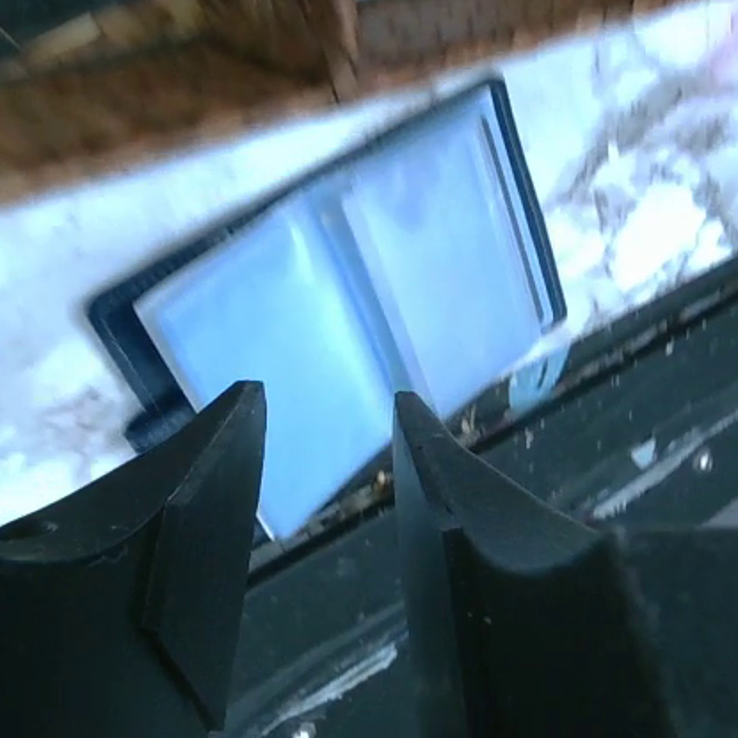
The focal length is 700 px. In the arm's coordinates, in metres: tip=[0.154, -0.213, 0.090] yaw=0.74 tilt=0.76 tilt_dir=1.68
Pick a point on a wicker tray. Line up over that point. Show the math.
Wicker tray: at (246, 34)
Going straight down, the gripper lands at: (225, 333)
Gap right in the image ~ 0.005 m
Gap up in the image ~ 0.079 m
Image right, in the arm's axes = (cos(yaw), sin(yaw)) = (cos(0.74), sin(0.74)) = (0.738, 0.674)
Image up, in the arm's axes = (-sin(yaw), cos(yaw)) = (-0.674, 0.738)
Move = gap right * image right + gap up * image up = 0.005 * (0.738, 0.674) + 0.079 * (-0.674, 0.738) = (-0.050, 0.062) m
Goal = tip + move = (0.154, -0.213) + (-0.050, 0.062) = (0.104, -0.151) m
Length of the move = sqrt((-0.050)**2 + 0.062**2) = 0.080 m
Lined up before the move (within 0.02 m)? 0.080 >= 0.02, so no
